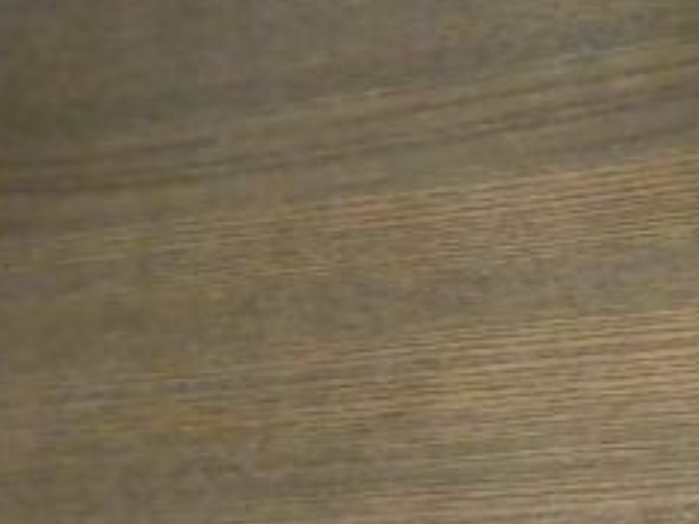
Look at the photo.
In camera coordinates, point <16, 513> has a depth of 28.3 cm.
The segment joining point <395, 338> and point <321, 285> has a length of 2.8 cm.
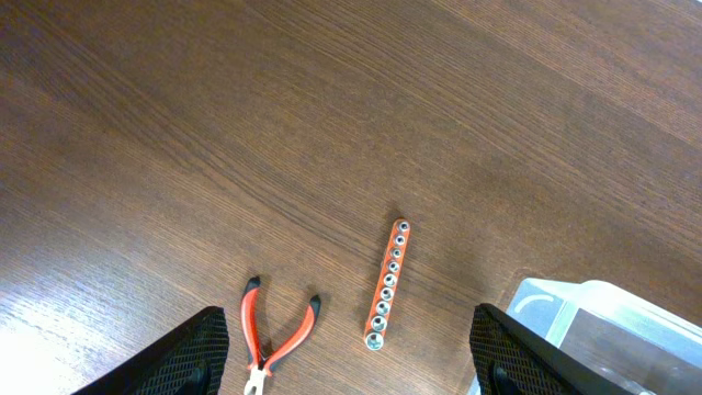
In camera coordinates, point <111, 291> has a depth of 33.3 cm.
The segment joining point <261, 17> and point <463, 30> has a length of 21.0 cm.
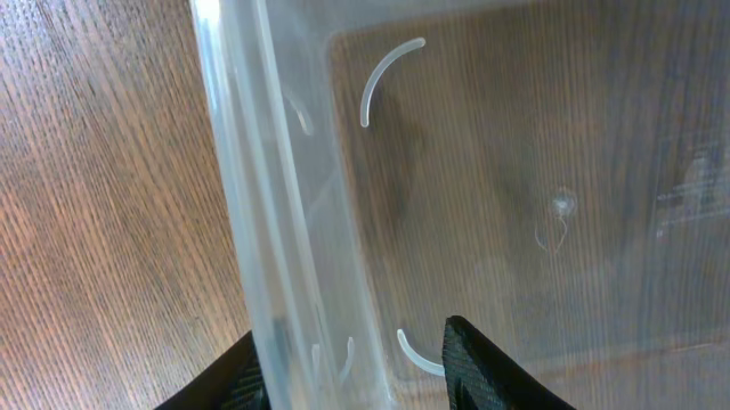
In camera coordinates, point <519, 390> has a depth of 5.9 cm.
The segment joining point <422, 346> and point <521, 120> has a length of 10.7 cm.
